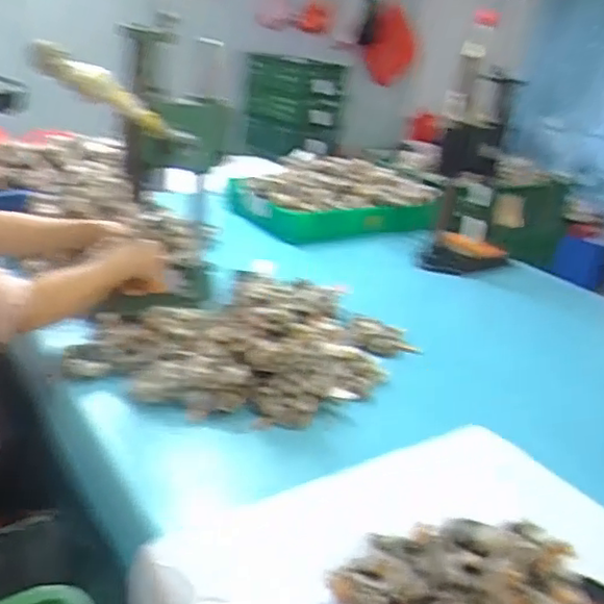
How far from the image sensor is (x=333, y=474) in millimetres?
948

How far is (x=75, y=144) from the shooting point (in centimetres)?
164.7

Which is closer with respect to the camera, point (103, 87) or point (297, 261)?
point (103, 87)

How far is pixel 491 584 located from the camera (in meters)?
0.574

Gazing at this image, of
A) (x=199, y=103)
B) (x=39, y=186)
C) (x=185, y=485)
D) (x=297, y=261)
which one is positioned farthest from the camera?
(x=297, y=261)

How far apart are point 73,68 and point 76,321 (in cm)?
39.6

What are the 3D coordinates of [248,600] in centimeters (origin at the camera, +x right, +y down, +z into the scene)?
(-7.2, 40.3, 90.3)

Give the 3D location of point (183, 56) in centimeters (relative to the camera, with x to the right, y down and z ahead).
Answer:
(-21.6, -44.9, 122.8)

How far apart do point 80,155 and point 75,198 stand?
26.6cm

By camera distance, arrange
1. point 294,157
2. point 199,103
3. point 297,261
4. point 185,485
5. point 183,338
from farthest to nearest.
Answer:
point 294,157 > point 297,261 > point 199,103 > point 183,338 > point 185,485

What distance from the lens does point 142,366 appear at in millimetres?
991

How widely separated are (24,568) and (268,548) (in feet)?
1.015

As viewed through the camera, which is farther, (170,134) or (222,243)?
(222,243)

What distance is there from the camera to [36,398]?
107.5 centimetres

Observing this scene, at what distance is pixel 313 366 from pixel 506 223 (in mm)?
1651

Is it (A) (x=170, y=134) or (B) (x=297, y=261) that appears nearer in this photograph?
(A) (x=170, y=134)

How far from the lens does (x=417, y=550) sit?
635 mm

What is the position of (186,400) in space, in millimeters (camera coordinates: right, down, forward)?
(-158, 135, 919)

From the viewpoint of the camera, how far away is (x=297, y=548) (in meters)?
0.919

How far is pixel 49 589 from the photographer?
676 millimetres

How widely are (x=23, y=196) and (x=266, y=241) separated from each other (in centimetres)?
64.3

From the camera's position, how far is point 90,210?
1.427 m

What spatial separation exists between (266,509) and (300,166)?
4.226 feet
